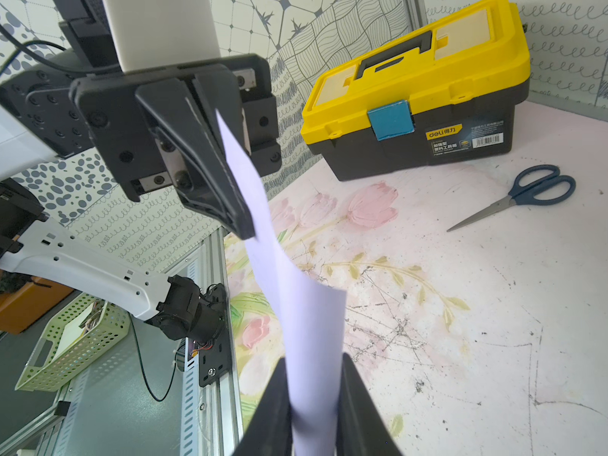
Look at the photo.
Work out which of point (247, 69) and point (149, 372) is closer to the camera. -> Point (247, 69)
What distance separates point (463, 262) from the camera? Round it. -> Roughly 37 cm
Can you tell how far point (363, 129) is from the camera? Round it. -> Roughly 45 cm
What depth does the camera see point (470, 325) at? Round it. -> Roughly 32 cm
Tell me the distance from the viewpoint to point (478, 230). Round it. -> Roughly 38 cm
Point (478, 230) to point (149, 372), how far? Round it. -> Roughly 71 cm
